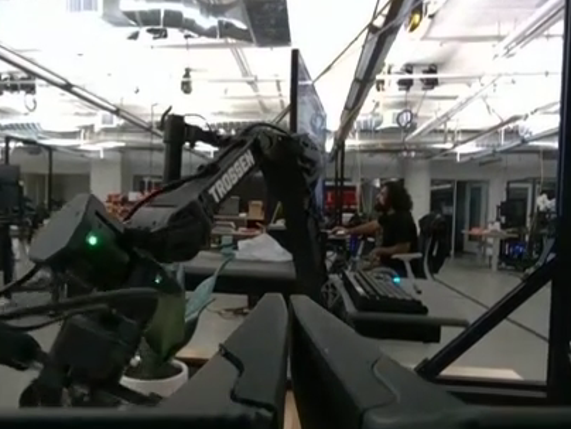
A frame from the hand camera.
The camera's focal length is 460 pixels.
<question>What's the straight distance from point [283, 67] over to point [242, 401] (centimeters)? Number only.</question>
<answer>531.4</answer>
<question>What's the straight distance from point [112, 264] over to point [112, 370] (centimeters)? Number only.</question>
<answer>9.4</answer>
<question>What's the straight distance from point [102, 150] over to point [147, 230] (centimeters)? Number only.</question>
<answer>526.3</answer>
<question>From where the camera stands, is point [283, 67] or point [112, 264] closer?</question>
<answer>point [112, 264]</answer>
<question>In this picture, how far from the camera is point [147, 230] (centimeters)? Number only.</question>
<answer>43.7</answer>
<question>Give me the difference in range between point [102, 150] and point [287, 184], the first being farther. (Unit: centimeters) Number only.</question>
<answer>455.9</answer>
